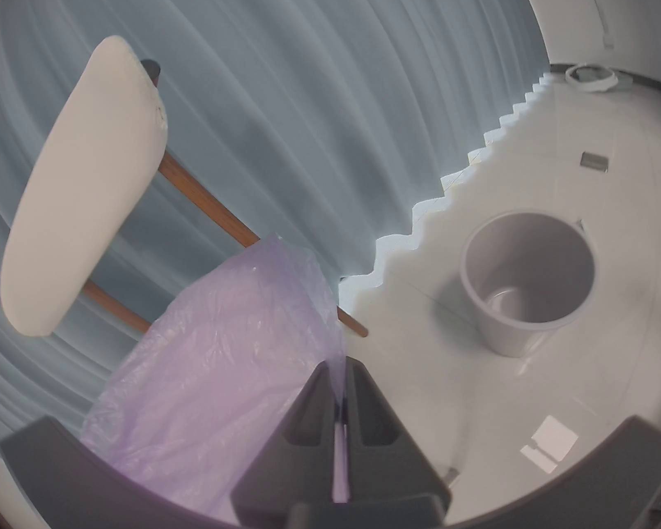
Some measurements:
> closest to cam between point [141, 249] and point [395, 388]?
point [141, 249]
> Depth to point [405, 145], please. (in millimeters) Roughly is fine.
569
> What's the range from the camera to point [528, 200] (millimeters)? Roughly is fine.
518
